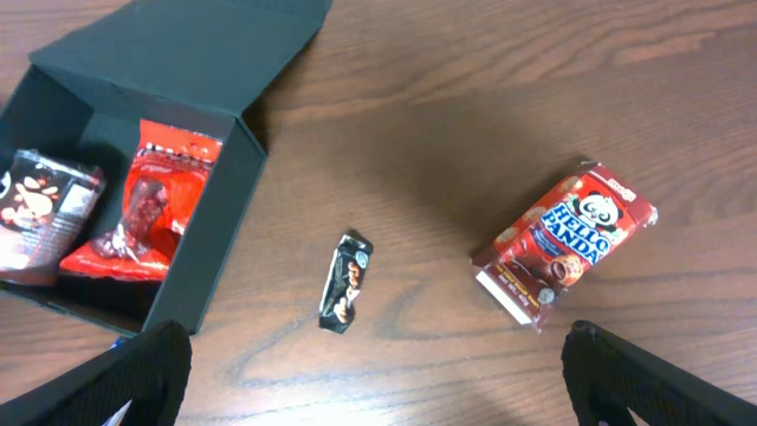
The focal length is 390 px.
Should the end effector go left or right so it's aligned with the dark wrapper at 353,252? left
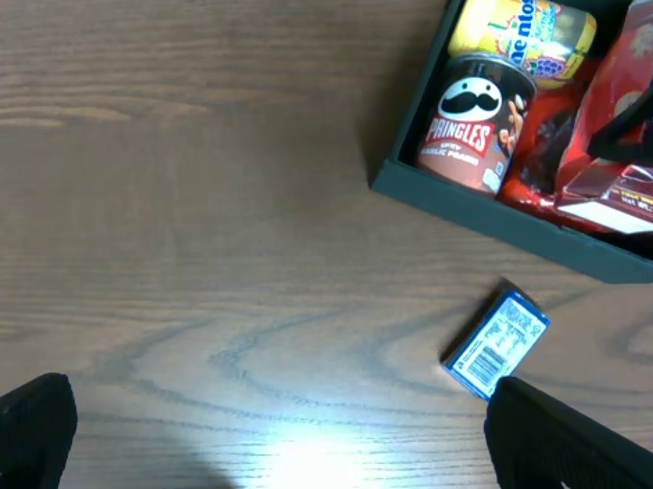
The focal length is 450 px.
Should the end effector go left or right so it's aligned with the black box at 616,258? right
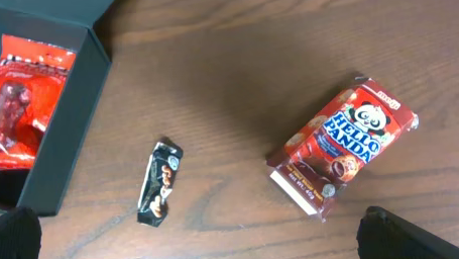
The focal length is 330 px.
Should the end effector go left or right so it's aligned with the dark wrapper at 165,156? left
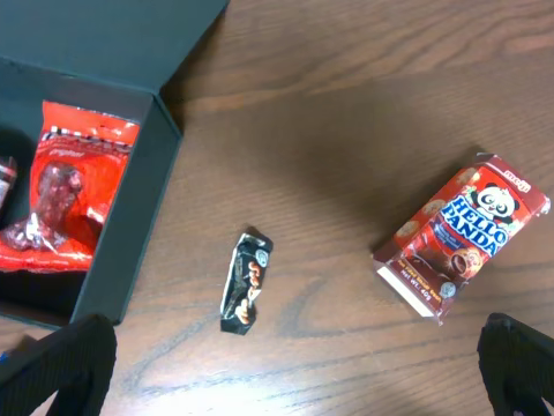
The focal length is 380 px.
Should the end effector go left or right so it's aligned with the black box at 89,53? left
